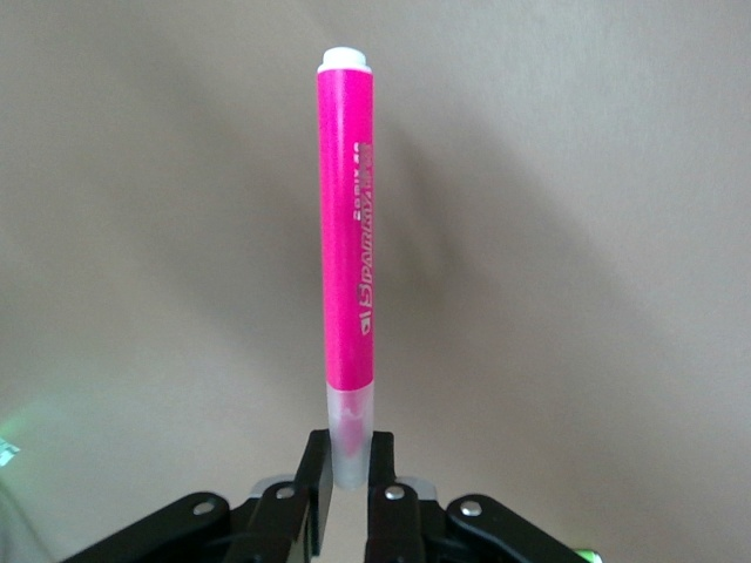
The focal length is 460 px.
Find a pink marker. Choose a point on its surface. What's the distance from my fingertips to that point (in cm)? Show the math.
Where the fingertips would meet: at (350, 458), depth ≈ 16.4 cm
Pink marker: at (345, 76), depth ≈ 11.6 cm
Forward = object depth - fingertip depth = 11.6 - 16.4 = -4.8 cm
Right of the fingertips ≈ 0.2 cm
Down from the fingertips ≈ -11.6 cm
Total distance = sqrt(forward^2 + right^2 + down^2) = sqrt((-4.8)^2 + 0.2^2 + (-11.6)^2) = 12.6 cm
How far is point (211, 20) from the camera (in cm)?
27.4
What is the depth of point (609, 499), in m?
0.339
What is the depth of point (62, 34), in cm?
29.9
